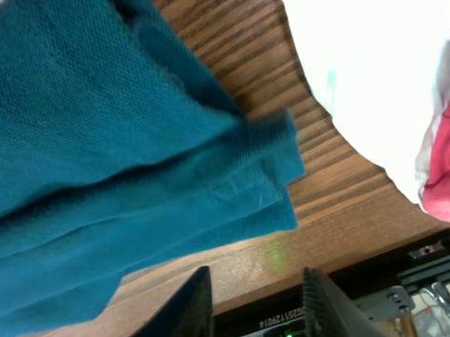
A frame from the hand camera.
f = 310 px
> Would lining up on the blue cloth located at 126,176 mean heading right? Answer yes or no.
No
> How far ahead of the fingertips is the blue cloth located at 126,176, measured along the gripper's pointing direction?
The blue cloth located at 126,176 is 4.3 centimetres ahead.
